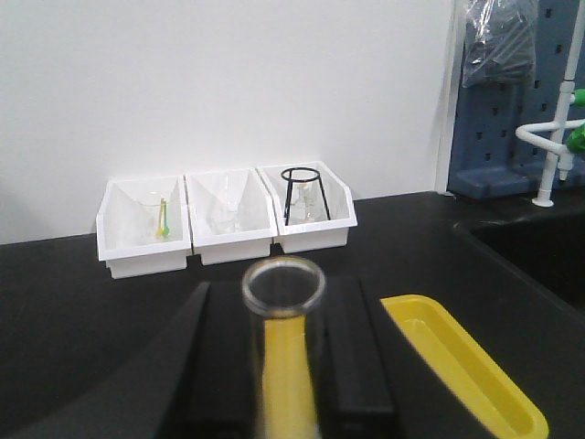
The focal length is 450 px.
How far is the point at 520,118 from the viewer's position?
3.607 feet

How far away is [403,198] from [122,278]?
0.675 m

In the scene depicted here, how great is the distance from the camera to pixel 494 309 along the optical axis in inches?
27.64

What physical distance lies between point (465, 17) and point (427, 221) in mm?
440

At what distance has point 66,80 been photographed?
33.63 inches

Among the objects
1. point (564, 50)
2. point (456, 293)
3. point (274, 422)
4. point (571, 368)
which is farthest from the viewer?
point (564, 50)

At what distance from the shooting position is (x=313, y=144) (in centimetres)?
102.8

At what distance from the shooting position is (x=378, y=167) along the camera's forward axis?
1.092 meters

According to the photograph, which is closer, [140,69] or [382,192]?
[140,69]

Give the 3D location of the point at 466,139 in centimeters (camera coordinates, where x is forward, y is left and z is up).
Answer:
(108.6, -44.0, 14.6)

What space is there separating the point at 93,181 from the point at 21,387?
0.459 meters

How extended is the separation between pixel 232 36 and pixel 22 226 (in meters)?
0.582

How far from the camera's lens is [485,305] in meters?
0.710

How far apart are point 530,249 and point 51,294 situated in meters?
0.967

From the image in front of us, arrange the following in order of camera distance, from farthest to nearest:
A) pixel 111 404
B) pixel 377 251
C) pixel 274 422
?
1. pixel 377 251
2. pixel 274 422
3. pixel 111 404

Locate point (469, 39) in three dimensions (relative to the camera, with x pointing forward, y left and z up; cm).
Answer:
(96.1, -39.4, 34.0)

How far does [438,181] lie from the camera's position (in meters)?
1.136

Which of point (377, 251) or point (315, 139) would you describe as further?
point (315, 139)

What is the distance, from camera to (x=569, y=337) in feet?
2.108

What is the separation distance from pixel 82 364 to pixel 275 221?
386 mm

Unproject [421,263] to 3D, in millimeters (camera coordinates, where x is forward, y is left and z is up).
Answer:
(829, -254, -117)

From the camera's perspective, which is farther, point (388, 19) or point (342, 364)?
point (388, 19)

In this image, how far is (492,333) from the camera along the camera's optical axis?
2.139ft
